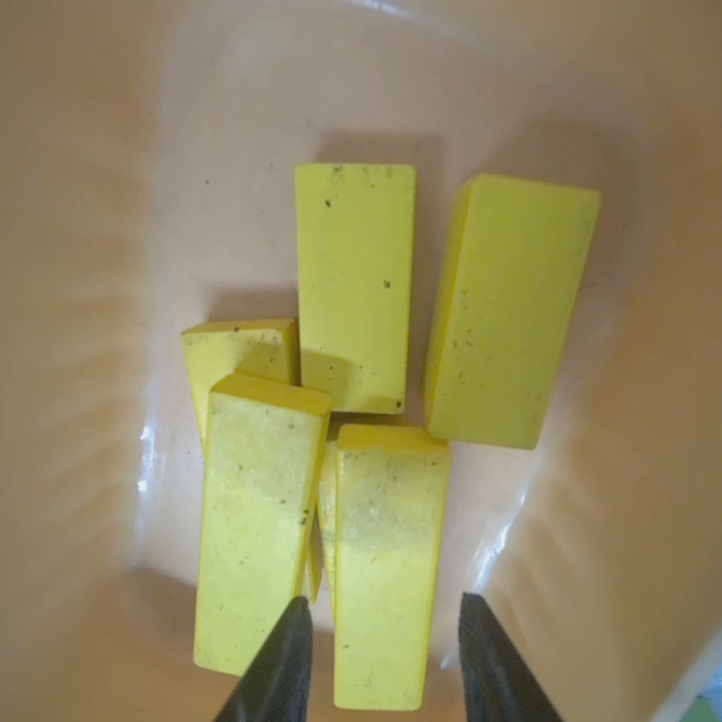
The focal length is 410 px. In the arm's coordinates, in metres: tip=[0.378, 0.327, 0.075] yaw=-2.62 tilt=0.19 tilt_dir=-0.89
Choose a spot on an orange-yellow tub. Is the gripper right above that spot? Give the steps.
Orange-yellow tub: pixel (12, 313)
Spot straight below the gripper: (393, 554)
Gap right in the image ≈ -0.084 m
Gap up in the image ≈ 0.062 m
Image right, in the arm's axes = (cos(yaw), sin(yaw)) = (cos(-2.62), sin(-2.62)) = (-0.867, -0.498)
Image up, in the arm's axes = (-sin(yaw), cos(yaw)) = (0.498, -0.867)
Move = gap right · image right + gap up · image up = -0.084 · (-0.867, -0.498) + 0.062 · (0.498, -0.867) = (0.104, -0.012) m
New position = tip + move = (0.378, 0.327) + (0.104, -0.012) = (0.482, 0.315) m
Distance to move = √(0.104² + (-0.012)²) = 0.105 m
Lined up (within 0.02 m)? 0.105 ≥ 0.02, so no
